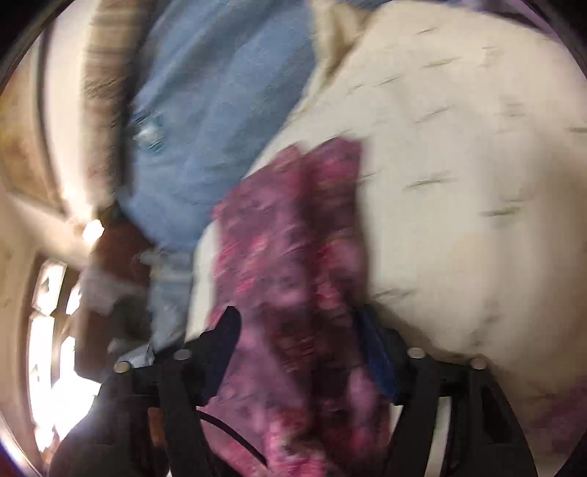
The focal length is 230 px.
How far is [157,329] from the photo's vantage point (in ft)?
2.165

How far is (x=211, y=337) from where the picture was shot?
87mm
